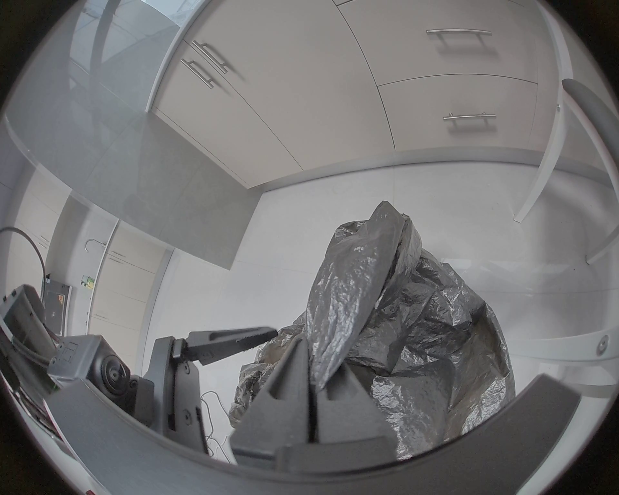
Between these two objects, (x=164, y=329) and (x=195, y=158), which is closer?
(x=195, y=158)

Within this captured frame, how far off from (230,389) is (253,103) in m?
1.09

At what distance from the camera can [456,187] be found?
0.41 m

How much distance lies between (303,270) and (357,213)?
0.927ft

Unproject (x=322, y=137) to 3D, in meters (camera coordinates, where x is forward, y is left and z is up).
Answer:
(0.498, -0.046, 0.369)

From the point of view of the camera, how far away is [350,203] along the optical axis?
0.62 metres

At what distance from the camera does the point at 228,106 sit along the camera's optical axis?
16.96 inches

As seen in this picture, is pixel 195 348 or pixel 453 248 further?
pixel 453 248

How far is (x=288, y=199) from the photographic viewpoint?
83.9 cm

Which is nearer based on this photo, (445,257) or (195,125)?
(445,257)

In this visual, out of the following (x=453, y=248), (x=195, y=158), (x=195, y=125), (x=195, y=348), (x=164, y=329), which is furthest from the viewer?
(x=164, y=329)

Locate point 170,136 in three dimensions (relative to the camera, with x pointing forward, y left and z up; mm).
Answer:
(527, 629, 503)

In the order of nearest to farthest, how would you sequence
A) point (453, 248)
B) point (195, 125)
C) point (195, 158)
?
1. point (453, 248)
2. point (195, 125)
3. point (195, 158)

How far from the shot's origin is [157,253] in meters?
1.56

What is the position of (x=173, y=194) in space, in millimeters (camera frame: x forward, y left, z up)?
(592, 595, 230)

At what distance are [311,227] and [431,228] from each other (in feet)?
1.41

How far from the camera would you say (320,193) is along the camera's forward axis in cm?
72.9

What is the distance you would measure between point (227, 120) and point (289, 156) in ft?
0.92

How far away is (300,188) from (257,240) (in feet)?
1.13

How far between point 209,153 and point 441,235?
1.00 m

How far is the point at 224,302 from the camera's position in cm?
77.3

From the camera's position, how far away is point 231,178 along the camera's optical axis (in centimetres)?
82.3

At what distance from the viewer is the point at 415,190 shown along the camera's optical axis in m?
0.49
